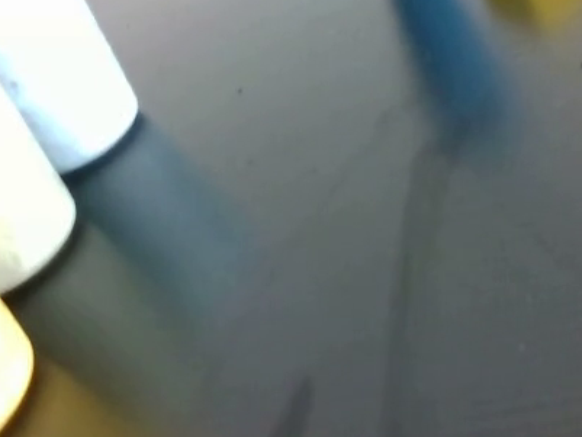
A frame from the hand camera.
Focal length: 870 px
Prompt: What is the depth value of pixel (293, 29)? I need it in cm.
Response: 36.2 cm

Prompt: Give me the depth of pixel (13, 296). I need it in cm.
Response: 30.2 cm

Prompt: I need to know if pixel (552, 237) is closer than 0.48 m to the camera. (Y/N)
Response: Y

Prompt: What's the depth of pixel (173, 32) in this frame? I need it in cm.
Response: 42.6 cm

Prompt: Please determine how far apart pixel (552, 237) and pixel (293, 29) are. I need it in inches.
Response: 7.3 in

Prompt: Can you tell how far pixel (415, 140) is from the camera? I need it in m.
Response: 0.261 m

